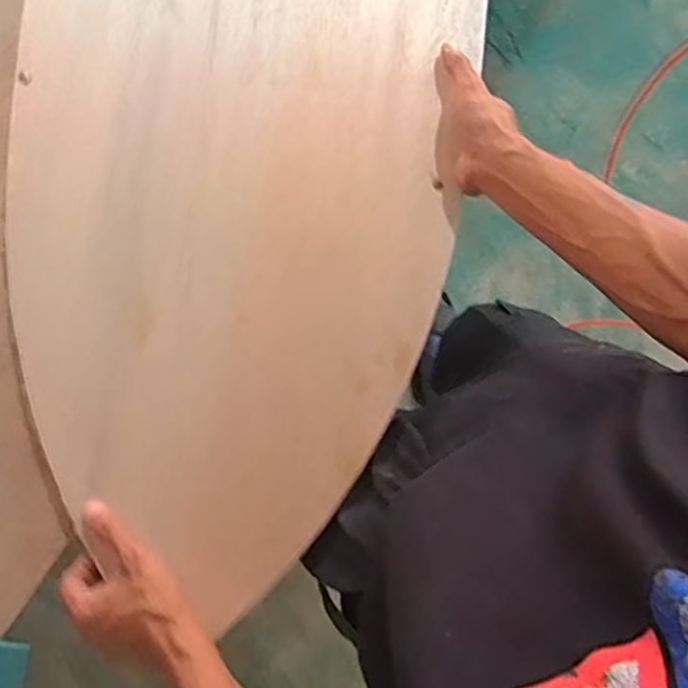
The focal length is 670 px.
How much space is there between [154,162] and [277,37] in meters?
0.18

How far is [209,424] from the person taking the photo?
0.61 m

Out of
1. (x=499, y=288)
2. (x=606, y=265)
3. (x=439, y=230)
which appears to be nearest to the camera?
(x=606, y=265)

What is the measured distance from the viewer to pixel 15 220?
57.8cm

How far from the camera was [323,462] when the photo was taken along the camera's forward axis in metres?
0.61

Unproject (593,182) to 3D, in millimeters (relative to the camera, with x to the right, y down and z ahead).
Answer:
(186, -127, 532)

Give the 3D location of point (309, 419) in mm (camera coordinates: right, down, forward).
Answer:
(-35, 63, 622)

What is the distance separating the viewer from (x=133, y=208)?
59.9 cm

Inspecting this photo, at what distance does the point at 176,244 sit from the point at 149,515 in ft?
0.79

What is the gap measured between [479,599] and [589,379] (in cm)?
25.5

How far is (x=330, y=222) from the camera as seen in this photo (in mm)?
631

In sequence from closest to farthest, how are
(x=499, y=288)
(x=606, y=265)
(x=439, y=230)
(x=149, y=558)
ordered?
(x=606, y=265) → (x=149, y=558) → (x=439, y=230) → (x=499, y=288)

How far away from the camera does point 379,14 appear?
0.64m

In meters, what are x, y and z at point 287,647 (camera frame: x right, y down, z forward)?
(-0.128, 0.588, 1.444)

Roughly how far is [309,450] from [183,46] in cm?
40.4

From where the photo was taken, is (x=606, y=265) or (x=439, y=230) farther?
(x=439, y=230)

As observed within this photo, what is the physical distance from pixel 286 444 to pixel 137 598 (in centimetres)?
17.2

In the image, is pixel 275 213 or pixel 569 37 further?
pixel 569 37

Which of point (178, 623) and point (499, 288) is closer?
point (178, 623)

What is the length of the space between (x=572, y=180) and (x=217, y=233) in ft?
1.01

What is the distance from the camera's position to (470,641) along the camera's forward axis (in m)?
0.35

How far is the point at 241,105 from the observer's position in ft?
2.03

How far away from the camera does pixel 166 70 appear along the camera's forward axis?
23.88 inches
